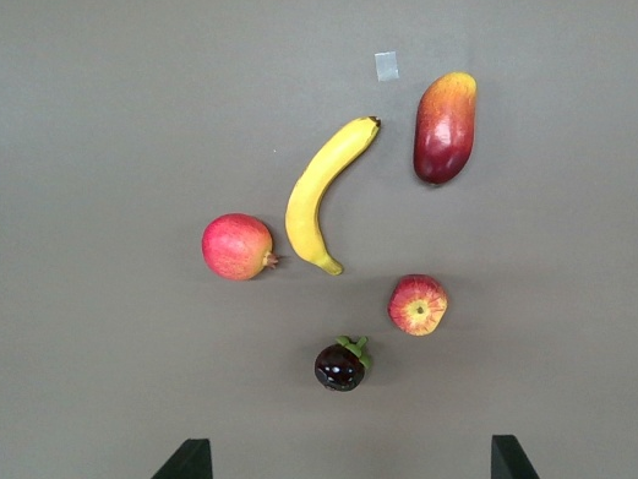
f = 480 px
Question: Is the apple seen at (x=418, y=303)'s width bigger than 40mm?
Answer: yep

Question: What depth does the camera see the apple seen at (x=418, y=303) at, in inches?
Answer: 21.2in

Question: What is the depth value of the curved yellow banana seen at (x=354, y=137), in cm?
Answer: 52.6cm

